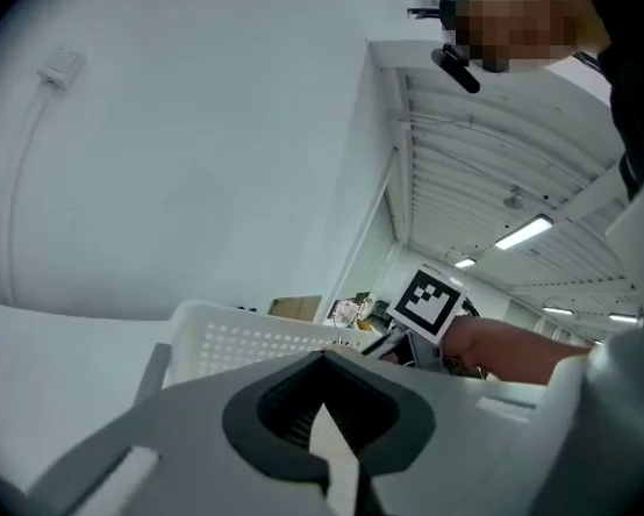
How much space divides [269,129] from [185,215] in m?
0.42

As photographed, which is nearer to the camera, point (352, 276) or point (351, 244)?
point (351, 244)

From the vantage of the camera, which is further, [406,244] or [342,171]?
[406,244]

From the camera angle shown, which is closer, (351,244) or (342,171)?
(342,171)

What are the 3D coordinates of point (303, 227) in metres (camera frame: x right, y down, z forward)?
(-0.100, -0.171, 0.961)

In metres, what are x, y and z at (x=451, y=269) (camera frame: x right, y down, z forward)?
(4.042, 0.310, 4.729)

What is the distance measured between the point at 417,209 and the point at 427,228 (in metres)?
0.86

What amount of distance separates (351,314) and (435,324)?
3.05m

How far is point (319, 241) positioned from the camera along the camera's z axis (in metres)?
1.16

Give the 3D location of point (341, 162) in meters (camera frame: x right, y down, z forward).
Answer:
(0.116, -0.589, 1.002)

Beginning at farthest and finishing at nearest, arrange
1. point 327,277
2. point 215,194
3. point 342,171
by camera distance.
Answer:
point 327,277
point 342,171
point 215,194

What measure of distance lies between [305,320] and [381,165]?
163.0 centimetres

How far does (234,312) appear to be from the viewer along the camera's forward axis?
219 mm

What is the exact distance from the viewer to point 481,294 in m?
4.22

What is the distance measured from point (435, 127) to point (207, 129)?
6.272 feet

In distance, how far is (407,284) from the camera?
18.1 centimetres

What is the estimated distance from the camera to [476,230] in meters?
2.59

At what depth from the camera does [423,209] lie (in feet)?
9.95

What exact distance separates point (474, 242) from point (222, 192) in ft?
14.07

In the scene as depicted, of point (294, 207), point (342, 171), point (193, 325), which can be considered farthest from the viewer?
point (342, 171)

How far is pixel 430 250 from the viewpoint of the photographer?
15.578 ft

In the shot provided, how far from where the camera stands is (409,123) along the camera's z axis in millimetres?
1206

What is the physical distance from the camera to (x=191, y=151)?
38.7cm
